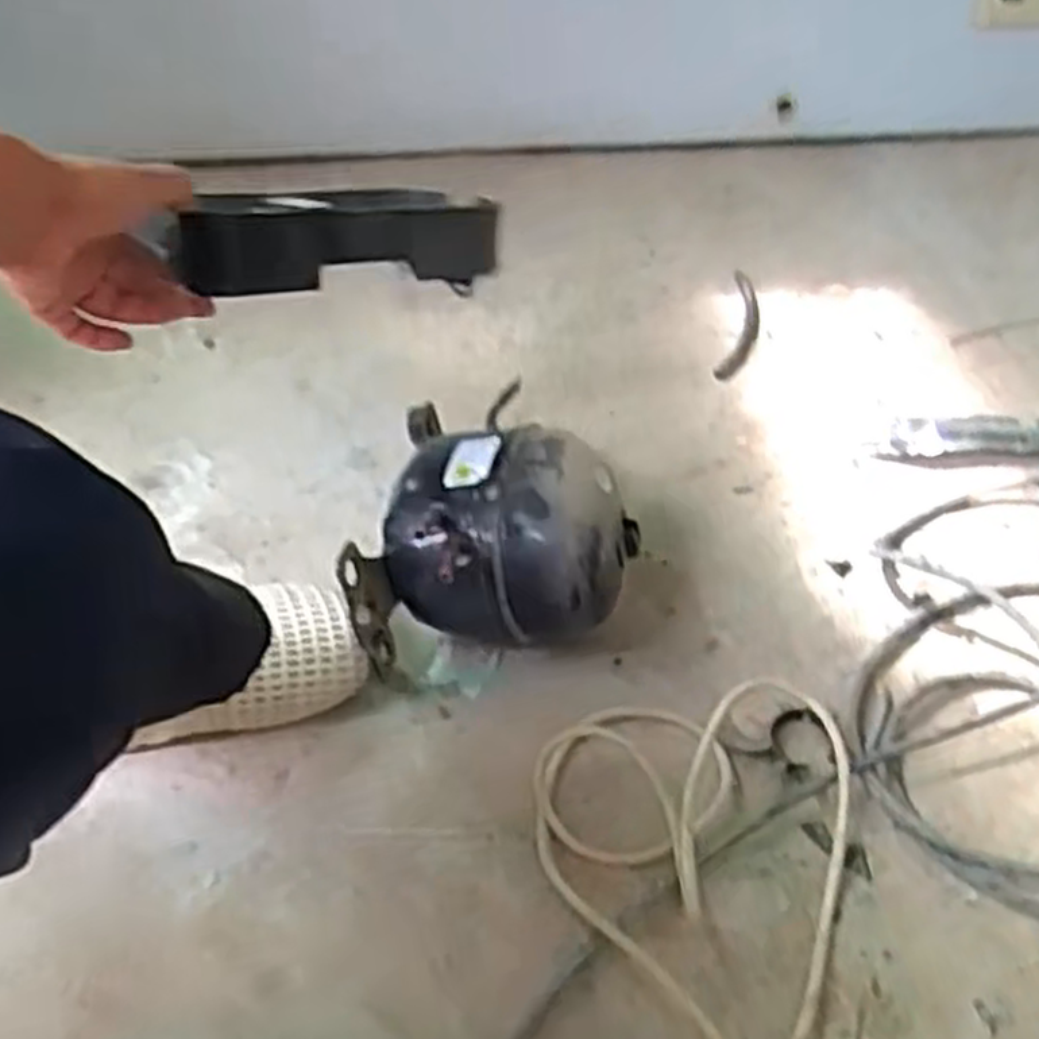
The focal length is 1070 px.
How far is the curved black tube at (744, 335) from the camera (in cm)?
96.9
